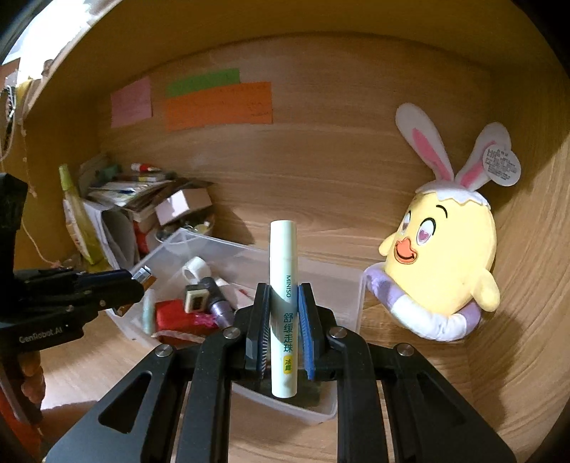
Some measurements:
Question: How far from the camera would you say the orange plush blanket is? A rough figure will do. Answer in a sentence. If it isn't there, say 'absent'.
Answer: absent

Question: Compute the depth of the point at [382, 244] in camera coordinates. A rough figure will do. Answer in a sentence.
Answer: It's about 32 centimetres away.

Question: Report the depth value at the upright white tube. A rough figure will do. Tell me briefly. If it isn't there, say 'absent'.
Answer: About 11 centimetres.

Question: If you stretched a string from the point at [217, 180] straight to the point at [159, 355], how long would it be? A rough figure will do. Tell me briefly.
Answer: Roughly 33 centimetres.

